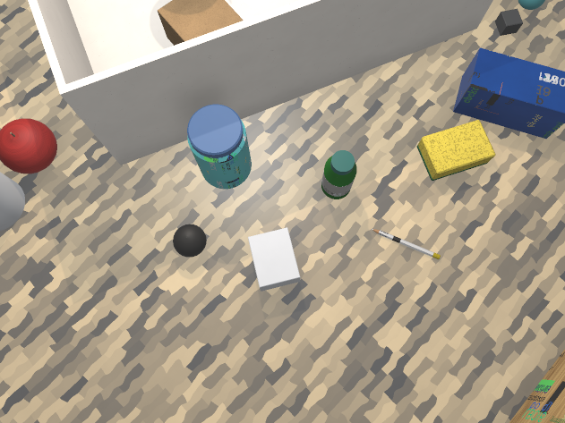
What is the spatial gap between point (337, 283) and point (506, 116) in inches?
13.74

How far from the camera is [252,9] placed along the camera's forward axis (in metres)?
0.85

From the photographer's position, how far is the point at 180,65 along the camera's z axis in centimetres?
61.5

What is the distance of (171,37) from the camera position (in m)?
0.81

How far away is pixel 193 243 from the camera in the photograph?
0.71 m

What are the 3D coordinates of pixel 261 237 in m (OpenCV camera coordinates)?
(-0.029, 0.035, 0.715)

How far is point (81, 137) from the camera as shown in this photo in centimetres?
80.1

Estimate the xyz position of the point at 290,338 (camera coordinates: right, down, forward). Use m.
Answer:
(0.011, 0.171, 0.720)

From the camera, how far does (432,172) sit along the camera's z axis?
76.0 centimetres

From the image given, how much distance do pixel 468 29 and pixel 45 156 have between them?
2.191ft

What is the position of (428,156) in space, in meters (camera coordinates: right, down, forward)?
(0.209, -0.080, 0.758)

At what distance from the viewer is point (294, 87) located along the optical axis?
77.9 cm

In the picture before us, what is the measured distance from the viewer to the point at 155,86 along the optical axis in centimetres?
63.4

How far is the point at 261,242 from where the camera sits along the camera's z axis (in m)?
0.71

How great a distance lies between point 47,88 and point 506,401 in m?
0.80
